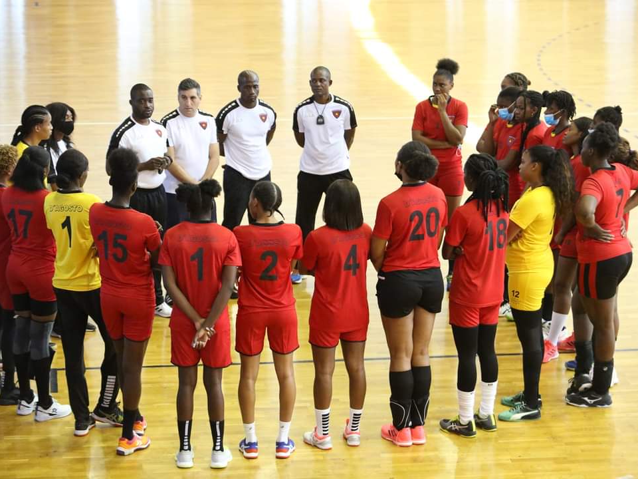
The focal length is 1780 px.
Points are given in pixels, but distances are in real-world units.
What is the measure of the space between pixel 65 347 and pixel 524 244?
2.93 meters

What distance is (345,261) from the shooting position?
33.6 ft

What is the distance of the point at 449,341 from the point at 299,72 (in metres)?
18.0

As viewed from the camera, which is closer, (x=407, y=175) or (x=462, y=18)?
(x=407, y=175)

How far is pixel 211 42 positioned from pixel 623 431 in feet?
81.3

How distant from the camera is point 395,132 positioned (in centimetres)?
2612

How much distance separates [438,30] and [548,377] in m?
25.2

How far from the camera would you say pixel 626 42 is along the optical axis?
3618 centimetres

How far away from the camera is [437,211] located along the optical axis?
10.4 meters

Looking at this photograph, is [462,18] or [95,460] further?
[462,18]

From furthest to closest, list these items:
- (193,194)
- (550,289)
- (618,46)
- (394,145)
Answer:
(618,46), (394,145), (550,289), (193,194)

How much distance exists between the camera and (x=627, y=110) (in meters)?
28.0

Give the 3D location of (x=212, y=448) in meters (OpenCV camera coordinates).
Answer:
(-0.64, 1.25, 10.65)

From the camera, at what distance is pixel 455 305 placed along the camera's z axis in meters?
10.8

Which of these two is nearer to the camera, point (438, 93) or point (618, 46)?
point (438, 93)

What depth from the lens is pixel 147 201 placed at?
47.4 feet

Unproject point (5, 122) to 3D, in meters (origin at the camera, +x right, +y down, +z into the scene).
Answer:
(-4.64, -1.73, 26.28)

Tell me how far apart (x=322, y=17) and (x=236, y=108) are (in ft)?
76.8

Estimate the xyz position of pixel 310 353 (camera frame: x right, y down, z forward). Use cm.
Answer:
(-7, 87, 1360)

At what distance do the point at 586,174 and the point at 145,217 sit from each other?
3.65m

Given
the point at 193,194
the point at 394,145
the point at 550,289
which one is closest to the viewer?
the point at 193,194

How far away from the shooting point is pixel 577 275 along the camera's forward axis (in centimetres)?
1223

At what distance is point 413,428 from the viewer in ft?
36.5
